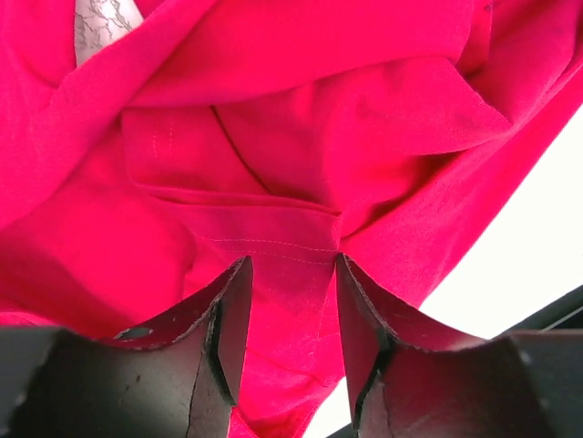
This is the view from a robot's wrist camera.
The picture puts the crimson t-shirt located at (273, 164) at a depth of 137 mm.
Weighing pixel (506, 165) against pixel (358, 57) for camera distance, the nearer is pixel (358, 57).
Pixel (188, 78) lies at roughly 122 mm from the camera.
The camera is separated from pixel (115, 32) by 162 mm.
The crimson t-shirt located at (273, 164) and pixel (115, 32) sit about 102 mm from each other.
